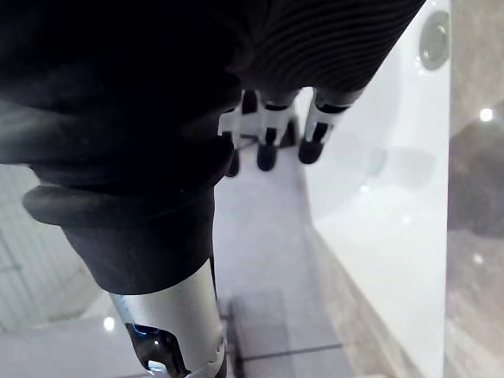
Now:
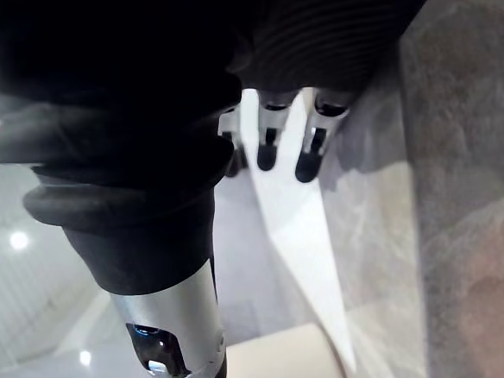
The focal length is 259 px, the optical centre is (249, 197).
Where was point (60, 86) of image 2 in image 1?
on the gripper
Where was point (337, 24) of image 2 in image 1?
on the gripper
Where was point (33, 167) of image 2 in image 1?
on the gripper
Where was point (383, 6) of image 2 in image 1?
on the gripper
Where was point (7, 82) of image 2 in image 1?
on the gripper
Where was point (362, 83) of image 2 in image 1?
on the gripper
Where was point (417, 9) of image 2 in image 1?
on the gripper
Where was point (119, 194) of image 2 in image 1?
on the gripper
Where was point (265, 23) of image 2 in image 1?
on the gripper
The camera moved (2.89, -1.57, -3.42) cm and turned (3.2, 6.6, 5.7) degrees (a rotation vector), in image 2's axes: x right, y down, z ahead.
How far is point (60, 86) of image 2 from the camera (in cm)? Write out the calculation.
In image 1: it moves with the camera, so can't triangulate
Depth: about 4.3 cm
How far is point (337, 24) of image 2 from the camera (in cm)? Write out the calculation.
In image 1: it moves with the camera, so can't triangulate
Depth: about 7.0 cm
